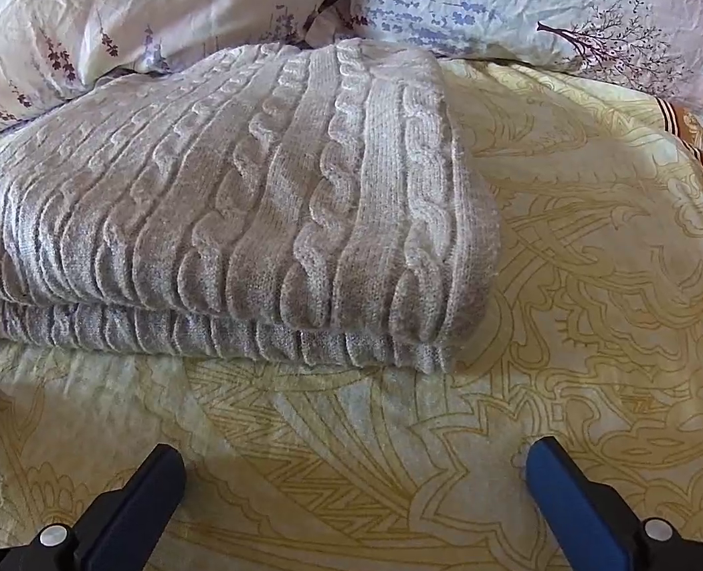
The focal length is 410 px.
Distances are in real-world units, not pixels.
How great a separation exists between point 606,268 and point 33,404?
0.228m

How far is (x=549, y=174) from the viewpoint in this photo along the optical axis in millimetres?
192

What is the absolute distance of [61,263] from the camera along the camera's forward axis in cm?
9.6

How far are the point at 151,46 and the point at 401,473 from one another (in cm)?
34.5

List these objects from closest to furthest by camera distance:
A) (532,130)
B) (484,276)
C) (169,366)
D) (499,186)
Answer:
(484,276) → (169,366) → (499,186) → (532,130)

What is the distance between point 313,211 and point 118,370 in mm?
83

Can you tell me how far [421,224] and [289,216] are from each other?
32 mm

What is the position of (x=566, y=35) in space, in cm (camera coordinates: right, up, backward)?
(16.1, 19.6, -24.0)

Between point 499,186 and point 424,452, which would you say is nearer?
point 424,452

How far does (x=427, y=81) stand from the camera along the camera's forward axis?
142 mm

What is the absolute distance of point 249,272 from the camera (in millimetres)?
93

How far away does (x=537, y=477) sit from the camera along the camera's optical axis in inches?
3.60

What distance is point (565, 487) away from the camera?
7.8 cm

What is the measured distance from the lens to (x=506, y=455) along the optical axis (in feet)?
0.333

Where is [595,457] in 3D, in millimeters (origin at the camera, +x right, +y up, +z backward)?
(73, -49, -99)

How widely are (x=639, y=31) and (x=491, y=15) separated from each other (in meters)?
0.119

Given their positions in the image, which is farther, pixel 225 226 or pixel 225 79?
pixel 225 79

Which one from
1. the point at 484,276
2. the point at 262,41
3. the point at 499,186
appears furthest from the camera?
the point at 262,41

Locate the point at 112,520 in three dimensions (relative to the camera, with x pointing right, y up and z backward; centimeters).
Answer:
(-5.0, -4.7, -6.4)

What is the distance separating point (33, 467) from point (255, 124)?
0.138m

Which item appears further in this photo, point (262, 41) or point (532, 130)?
point (262, 41)

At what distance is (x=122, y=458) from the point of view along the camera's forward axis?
0.099 m

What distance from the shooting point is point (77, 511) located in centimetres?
8.9
